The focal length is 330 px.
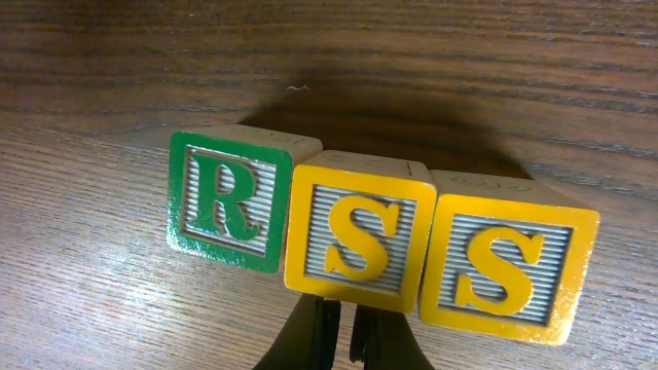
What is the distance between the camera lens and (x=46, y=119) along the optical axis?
120 mm

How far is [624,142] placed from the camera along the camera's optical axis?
0.279 feet

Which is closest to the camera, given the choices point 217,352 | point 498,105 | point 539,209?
point 539,209

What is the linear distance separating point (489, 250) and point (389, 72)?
54 millimetres

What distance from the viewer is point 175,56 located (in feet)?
0.345

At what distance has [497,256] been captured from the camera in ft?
0.223

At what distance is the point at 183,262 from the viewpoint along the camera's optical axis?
0.121 m

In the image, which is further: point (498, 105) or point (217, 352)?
point (217, 352)

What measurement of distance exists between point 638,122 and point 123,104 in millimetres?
151

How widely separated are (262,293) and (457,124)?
0.275ft

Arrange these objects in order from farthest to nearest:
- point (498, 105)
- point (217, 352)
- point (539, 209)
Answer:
point (217, 352)
point (498, 105)
point (539, 209)

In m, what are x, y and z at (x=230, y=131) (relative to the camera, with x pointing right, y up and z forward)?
(-0.026, 0.014, 0.089)

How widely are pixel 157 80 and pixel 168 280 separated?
7.2cm

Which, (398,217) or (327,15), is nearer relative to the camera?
(398,217)

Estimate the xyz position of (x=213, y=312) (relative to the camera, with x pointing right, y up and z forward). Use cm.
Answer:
(-4.2, -4.8, 12.3)

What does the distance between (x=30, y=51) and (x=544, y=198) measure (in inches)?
6.45

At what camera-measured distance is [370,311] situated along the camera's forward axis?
0.256ft

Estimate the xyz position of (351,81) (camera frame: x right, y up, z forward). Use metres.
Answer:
(0.007, 0.029, 0.096)

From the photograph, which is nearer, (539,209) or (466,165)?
(539,209)

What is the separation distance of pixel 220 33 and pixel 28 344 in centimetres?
16.1

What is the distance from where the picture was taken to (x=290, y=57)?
9.8 centimetres

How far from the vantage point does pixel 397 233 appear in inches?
2.80

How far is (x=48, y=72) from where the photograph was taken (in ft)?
0.381
